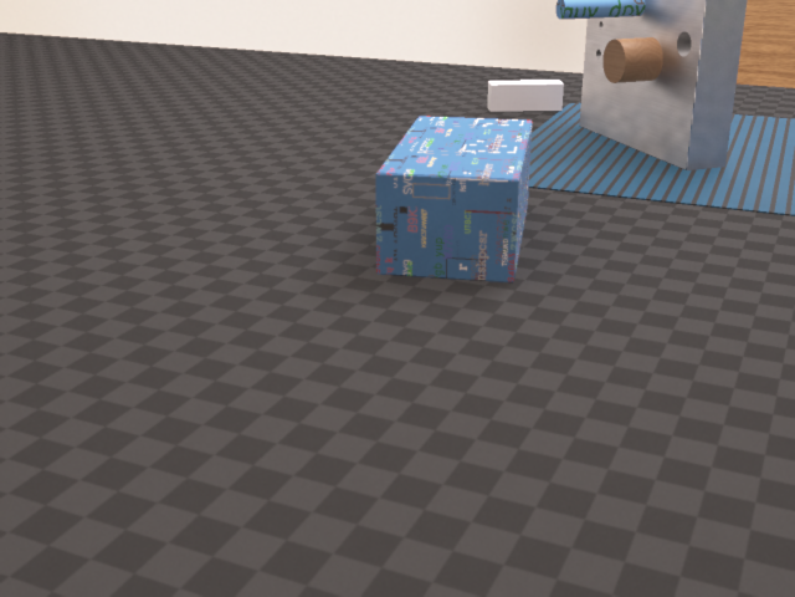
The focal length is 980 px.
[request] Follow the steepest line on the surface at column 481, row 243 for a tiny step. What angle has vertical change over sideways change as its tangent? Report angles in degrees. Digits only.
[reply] 90
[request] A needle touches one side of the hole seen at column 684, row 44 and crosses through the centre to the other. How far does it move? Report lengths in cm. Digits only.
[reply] 1.5
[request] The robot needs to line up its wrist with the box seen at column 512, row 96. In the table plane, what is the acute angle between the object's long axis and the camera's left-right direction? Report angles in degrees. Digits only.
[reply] 4
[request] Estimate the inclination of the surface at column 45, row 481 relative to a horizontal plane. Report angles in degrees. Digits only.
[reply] 0
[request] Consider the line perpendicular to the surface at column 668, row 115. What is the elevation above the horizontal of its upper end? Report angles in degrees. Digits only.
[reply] 0
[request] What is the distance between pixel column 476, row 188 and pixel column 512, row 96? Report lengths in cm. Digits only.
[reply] 38.9
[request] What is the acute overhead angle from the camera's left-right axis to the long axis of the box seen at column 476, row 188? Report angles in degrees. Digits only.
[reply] 80
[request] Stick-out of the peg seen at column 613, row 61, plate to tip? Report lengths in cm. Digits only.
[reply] 2.8
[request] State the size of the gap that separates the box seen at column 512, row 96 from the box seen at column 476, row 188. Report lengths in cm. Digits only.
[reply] 25.7
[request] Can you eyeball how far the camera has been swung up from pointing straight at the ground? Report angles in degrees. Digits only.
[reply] 68
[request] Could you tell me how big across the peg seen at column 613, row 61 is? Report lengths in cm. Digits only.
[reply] 2.8
